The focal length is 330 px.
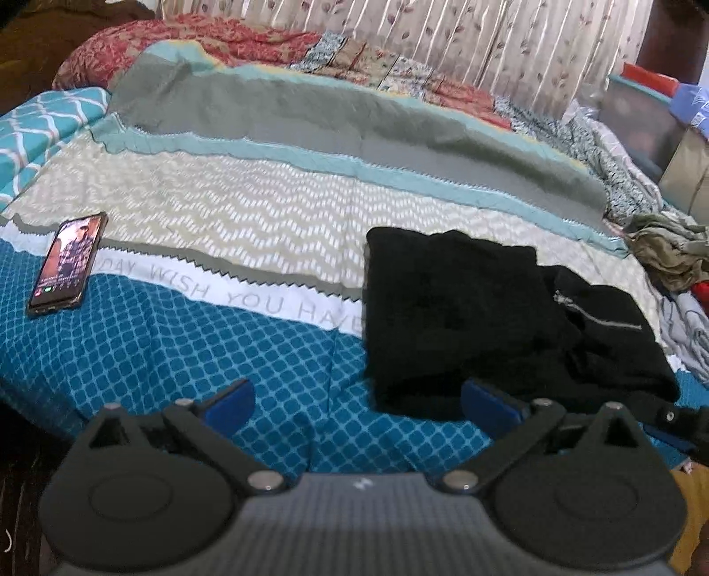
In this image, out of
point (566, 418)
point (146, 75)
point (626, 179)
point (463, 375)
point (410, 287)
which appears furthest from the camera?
point (626, 179)

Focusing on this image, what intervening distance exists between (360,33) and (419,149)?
2.872 ft

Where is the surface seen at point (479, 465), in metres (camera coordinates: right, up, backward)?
(0.026, -0.036, -0.065)

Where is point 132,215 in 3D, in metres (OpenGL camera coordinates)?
(-0.297, 0.116, -0.339)

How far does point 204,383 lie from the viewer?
215mm

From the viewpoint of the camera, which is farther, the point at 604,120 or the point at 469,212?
the point at 604,120

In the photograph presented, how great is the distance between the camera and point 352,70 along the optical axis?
0.889 m

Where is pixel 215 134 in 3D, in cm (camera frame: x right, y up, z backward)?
(-30.5, 35.5, -57.0)

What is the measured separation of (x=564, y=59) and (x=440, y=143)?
116.1 cm

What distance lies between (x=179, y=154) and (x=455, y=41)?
1.280m

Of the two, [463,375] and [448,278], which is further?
[448,278]

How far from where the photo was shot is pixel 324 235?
0.390 m

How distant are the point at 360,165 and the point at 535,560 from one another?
2.043 ft

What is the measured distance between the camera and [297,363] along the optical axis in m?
0.252

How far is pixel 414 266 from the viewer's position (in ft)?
1.035

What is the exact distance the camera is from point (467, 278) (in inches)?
12.27

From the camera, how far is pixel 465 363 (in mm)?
235

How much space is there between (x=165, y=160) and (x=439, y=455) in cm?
59.6

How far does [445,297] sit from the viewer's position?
28.3 cm

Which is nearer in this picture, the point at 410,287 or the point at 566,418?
the point at 566,418

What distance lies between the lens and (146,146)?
50.6cm

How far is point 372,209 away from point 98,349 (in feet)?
1.283

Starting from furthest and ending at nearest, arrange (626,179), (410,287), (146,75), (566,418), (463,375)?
(626,179)
(146,75)
(410,287)
(463,375)
(566,418)
